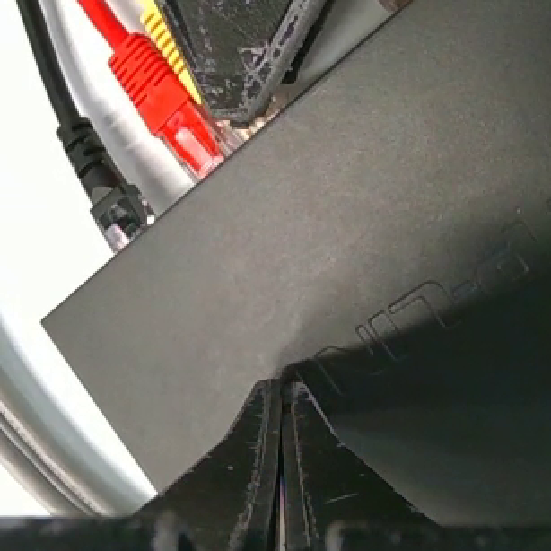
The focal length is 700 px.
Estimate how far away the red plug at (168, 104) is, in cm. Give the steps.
Actual size ≈ 1.1 cm
Endpoints: (146, 121), (186, 91)
Apparent size = √((186 − 146)² + (121 − 91)²) = 50 px
Depth = focal length × actual size / apparent size = 700 × 1.1 / 50 = 15.4 cm
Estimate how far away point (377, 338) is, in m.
0.140
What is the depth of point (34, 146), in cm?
18.8
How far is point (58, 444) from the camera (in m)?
0.198
